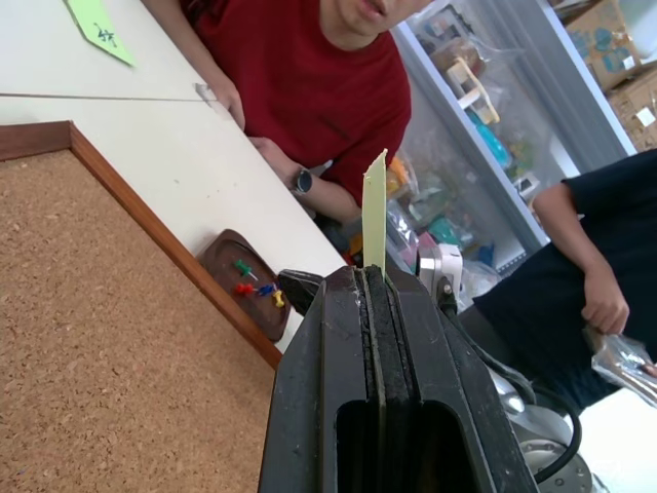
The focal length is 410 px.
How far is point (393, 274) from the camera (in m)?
0.08
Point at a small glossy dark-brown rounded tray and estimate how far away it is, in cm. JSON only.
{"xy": [246, 299], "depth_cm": 31.4}
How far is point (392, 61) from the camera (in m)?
0.78
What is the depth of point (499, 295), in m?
0.95
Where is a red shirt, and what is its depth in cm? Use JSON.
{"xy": [330, 82], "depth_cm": 74.2}
